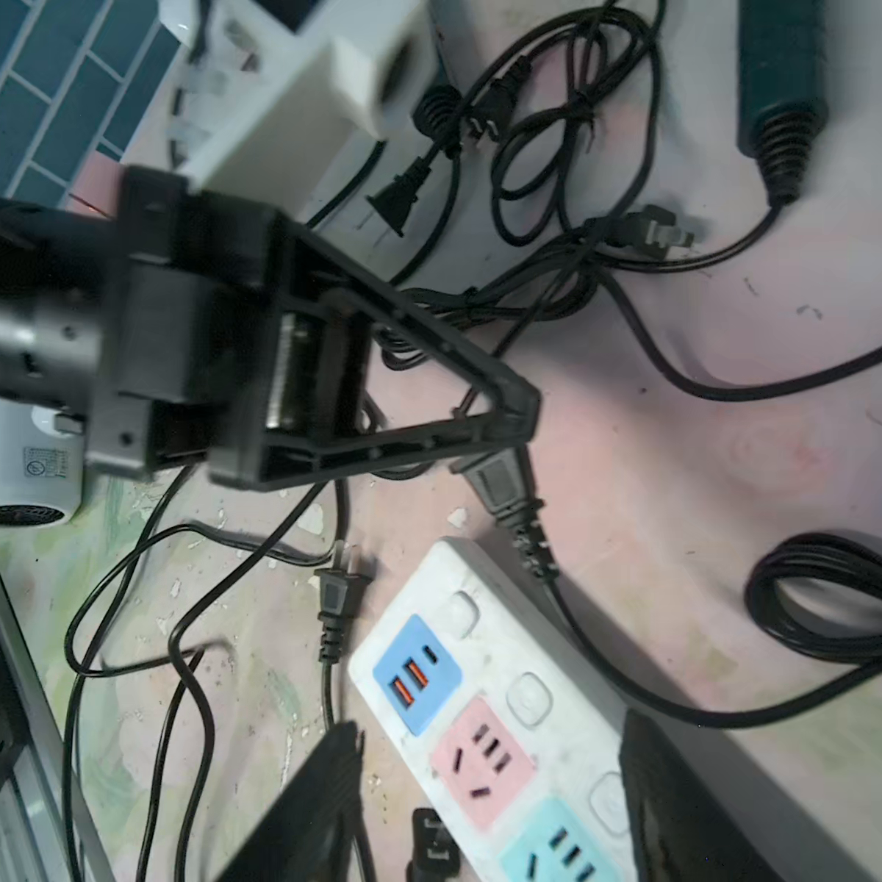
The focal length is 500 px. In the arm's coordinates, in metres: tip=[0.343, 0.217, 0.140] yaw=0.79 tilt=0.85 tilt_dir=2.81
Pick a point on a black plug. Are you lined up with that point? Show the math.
Black plug: pixel (495, 475)
Going straight down, the gripper lands at: (608, 675)
Offset right in the picture: about -0.015 m
Offset up in the picture: about 0.059 m
Picture right, in the arm's axes = (cos(yaw), sin(yaw)) = (cos(0.79), sin(0.79)) = (0.704, 0.710)
Picture up, in the arm's axes = (-sin(yaw), cos(yaw)) = (-0.710, 0.704)
Move = offset right * picture right + offset up * picture up = -0.015 * (0.704, 0.710) + 0.059 * (-0.710, 0.704) = (-0.052, 0.031) m
Target = tip + move = (0.343, 0.217) + (-0.052, 0.031) = (0.291, 0.248) m
Length of the move = sqrt((-0.052)^2 + 0.031^2) = 0.061 m
Lined up (within 0.02 m)? 0.061 >= 0.02, so no
